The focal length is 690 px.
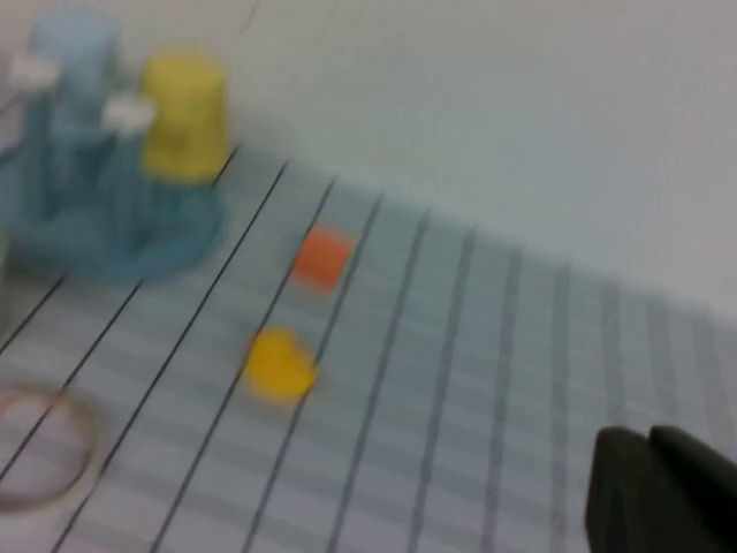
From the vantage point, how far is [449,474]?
47.3 cm

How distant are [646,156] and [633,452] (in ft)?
1.78

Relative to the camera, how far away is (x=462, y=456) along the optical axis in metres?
0.48

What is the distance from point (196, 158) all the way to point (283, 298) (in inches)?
4.86

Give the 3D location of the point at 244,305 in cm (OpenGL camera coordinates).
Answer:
(-8.7, -1.5, -52.3)

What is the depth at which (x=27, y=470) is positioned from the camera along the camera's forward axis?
0.39 metres

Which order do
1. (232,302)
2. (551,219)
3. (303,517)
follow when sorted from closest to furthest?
(303,517) < (232,302) < (551,219)

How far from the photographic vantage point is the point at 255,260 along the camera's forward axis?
559mm

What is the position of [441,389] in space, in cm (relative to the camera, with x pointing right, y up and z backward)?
(6.1, -7.8, -52.1)

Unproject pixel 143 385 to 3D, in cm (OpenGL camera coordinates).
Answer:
(-14.0, -6.4, -45.1)

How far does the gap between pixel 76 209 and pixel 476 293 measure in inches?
13.13

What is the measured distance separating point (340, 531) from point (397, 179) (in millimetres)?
340

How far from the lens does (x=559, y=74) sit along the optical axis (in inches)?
22.07

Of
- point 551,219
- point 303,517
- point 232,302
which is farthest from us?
point 551,219

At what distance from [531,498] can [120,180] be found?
352 mm

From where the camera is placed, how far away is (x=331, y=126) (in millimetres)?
626

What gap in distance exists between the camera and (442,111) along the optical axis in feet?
1.96

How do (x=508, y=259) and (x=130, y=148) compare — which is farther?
(x=508, y=259)

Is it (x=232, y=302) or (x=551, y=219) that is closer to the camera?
(x=232, y=302)

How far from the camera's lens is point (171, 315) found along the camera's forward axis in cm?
49.7

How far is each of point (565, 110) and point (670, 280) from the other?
0.21 metres

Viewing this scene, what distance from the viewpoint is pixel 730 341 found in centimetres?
67.0
